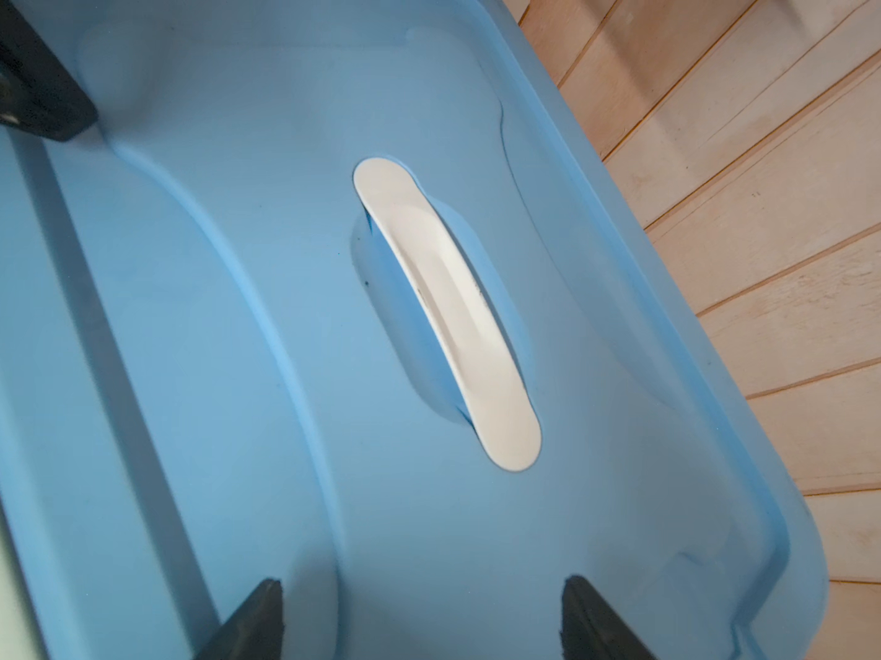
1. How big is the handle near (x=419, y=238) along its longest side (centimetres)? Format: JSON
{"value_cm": 11.6}
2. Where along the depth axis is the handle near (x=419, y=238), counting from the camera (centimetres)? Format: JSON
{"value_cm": 14.9}
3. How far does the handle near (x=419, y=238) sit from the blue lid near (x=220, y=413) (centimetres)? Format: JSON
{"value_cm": 8.5}
